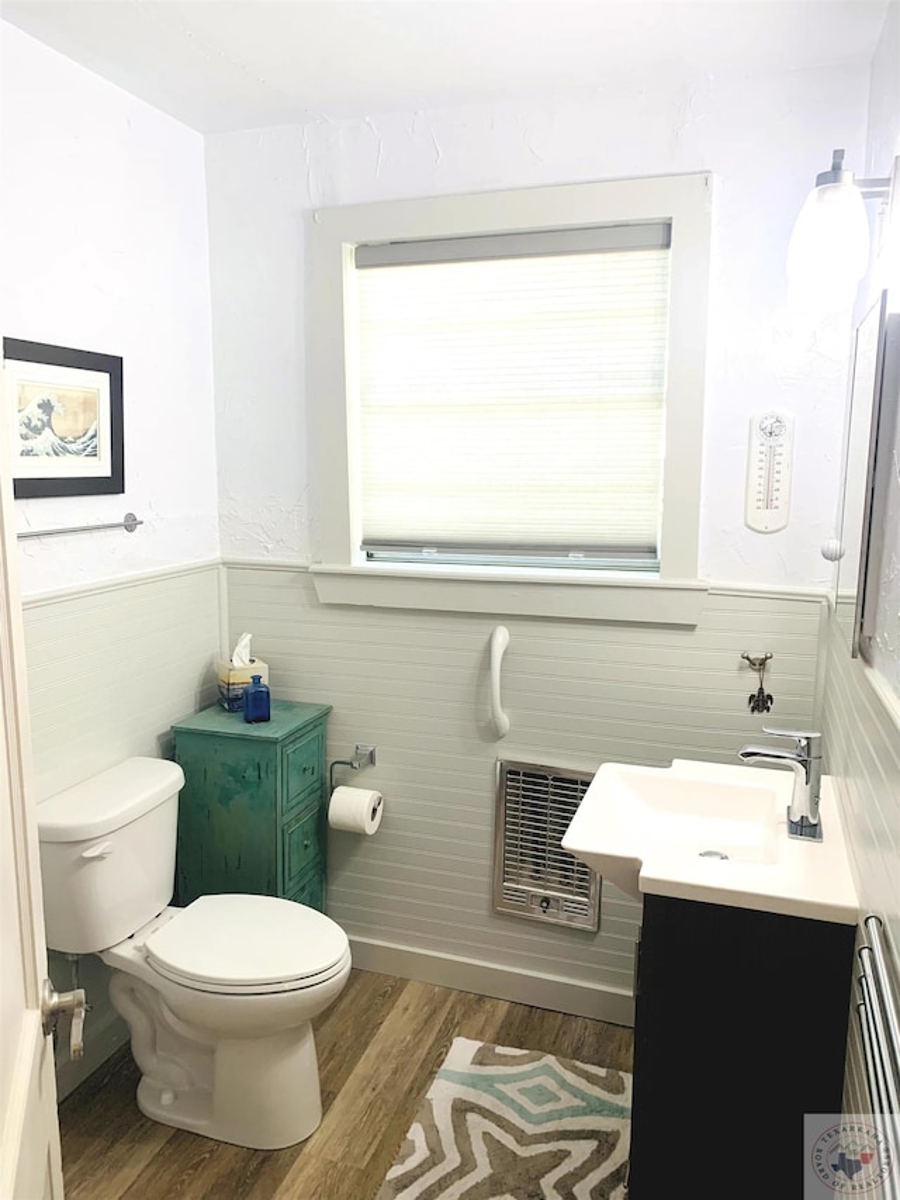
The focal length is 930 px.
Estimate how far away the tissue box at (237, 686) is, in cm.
263.7
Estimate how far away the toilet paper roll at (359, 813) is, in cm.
261.1
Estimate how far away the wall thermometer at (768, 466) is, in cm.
223.0
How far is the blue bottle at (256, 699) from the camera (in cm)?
253.9
